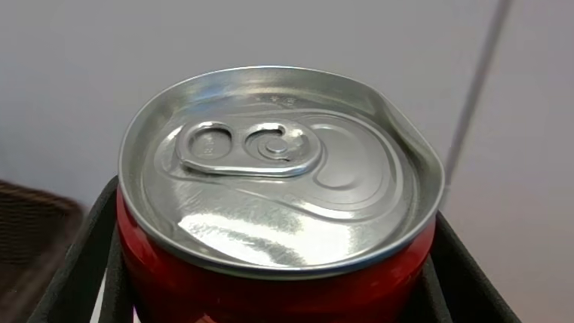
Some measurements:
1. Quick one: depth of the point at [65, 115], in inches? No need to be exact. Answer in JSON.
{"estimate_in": 16}
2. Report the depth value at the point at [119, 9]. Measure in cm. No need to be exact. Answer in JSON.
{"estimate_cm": 36}
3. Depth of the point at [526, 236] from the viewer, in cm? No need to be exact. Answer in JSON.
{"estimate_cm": 36}
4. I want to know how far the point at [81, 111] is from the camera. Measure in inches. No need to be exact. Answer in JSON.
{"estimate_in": 16}
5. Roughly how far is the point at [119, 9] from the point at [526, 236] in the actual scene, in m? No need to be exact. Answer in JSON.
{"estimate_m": 0.33}
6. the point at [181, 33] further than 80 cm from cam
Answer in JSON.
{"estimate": false}
